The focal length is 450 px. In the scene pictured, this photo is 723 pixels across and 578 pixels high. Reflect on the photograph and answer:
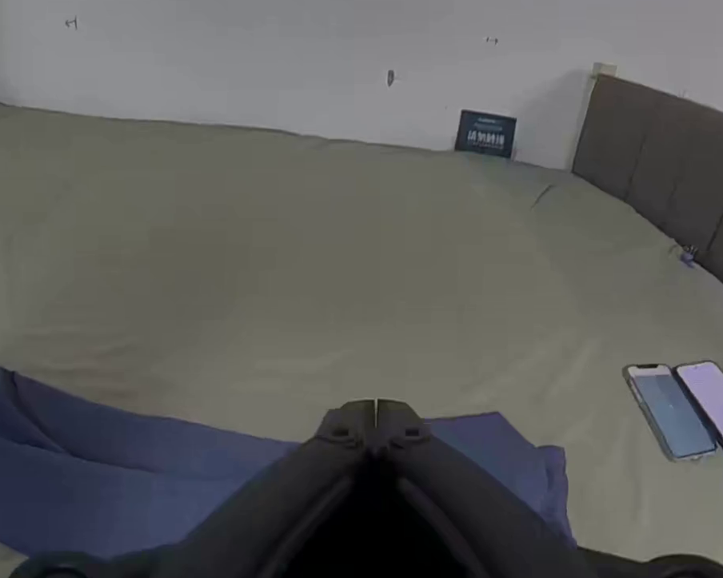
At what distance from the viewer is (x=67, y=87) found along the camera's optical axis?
1102 mm

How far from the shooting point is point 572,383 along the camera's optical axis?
0.469 meters

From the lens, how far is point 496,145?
1.279 metres

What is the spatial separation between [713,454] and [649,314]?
250mm

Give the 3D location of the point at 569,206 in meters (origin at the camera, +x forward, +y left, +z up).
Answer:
(0.892, -0.443, 0.165)

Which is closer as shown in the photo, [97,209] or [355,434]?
[355,434]

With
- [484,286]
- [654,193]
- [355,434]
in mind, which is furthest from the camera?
[654,193]

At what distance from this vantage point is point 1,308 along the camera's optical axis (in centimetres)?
41.7

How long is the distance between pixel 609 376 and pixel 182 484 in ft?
1.487

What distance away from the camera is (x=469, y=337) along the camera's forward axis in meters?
0.522

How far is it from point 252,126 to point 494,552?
4.264ft

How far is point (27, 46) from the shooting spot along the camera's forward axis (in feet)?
3.332

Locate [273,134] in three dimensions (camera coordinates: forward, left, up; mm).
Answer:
(1139, 238, 402)

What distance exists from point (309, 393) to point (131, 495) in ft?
0.642

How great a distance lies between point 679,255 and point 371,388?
647 millimetres

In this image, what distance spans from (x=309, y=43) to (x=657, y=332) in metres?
1.068

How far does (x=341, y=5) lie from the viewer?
1.040m

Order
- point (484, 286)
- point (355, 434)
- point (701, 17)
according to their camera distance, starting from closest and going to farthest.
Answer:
point (355, 434) → point (484, 286) → point (701, 17)

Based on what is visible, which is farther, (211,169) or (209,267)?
(211,169)

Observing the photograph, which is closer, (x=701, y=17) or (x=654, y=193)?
(x=654, y=193)

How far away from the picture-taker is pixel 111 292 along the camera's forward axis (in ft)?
1.599

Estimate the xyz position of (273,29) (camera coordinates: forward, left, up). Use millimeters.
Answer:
(1067, 245, 685)

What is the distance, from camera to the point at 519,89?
3.892 ft
